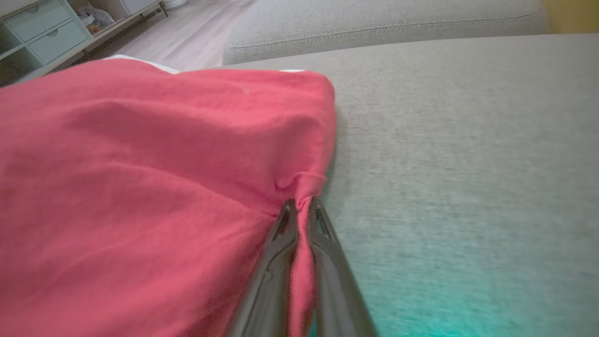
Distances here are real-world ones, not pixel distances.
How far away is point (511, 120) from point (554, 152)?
0.088 feet

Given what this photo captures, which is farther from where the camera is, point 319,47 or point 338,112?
point 319,47

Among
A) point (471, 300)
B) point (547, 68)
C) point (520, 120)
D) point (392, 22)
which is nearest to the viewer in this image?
point (471, 300)

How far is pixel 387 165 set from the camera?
4.59 inches

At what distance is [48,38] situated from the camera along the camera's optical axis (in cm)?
143.2

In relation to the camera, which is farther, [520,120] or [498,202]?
[520,120]

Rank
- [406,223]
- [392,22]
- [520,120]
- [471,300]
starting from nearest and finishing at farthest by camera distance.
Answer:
[471,300]
[406,223]
[520,120]
[392,22]

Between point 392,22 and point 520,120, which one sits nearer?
point 520,120

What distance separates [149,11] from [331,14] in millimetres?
3155

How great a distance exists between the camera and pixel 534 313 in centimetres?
7.1

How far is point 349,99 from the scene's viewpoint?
15.8 centimetres

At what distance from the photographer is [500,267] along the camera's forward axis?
8.1 centimetres

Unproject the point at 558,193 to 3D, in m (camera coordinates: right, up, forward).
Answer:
(0.109, -0.003, 0.092)

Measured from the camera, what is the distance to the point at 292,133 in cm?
10.6

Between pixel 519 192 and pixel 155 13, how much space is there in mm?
3555

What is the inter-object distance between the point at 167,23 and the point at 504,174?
2893mm

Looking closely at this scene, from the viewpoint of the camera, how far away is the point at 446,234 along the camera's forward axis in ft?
0.299

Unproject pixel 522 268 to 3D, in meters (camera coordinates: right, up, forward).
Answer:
(0.079, -0.029, 0.079)

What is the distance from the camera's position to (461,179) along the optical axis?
10.5 centimetres

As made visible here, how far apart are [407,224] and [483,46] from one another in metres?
0.193

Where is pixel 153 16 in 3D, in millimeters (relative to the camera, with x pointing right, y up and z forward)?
(-1656, 1939, 2514)

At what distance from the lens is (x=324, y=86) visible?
0.419ft

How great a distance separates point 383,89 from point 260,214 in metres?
0.125
